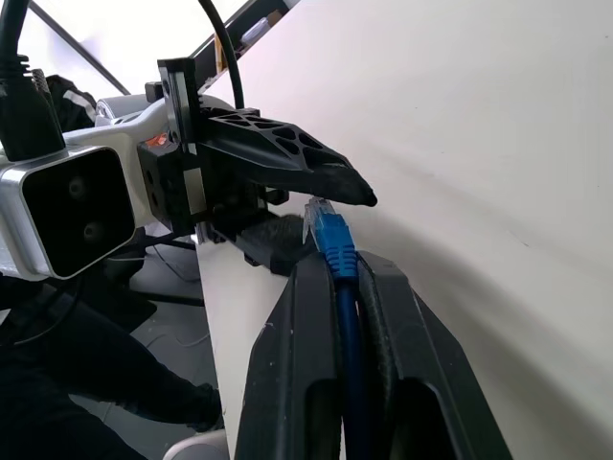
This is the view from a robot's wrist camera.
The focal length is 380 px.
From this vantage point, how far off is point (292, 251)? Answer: 13.5 cm.
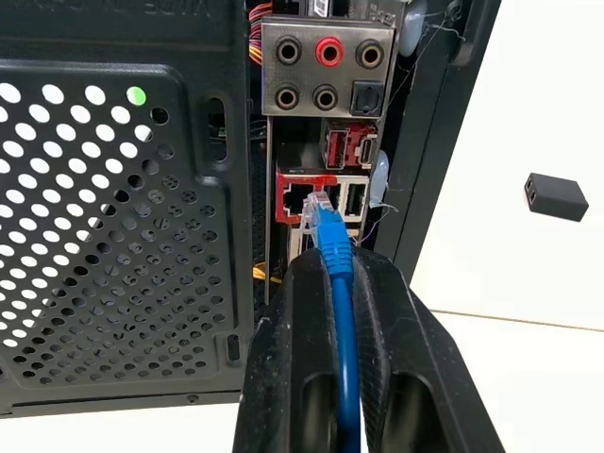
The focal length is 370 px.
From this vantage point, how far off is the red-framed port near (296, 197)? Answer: 13.3 cm.
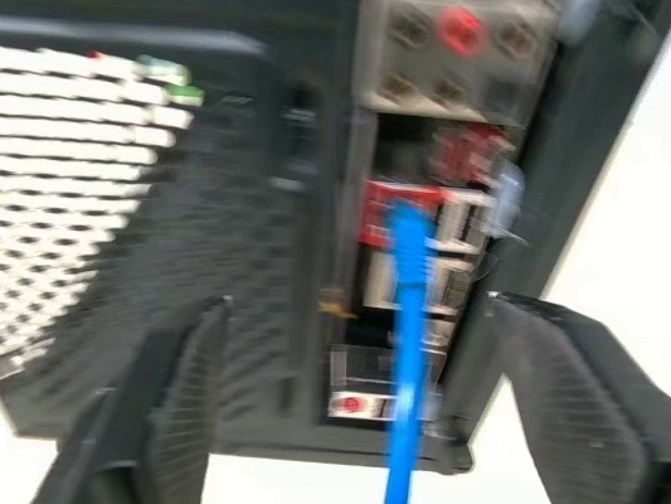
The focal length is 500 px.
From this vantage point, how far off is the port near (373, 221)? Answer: 13.9 cm.
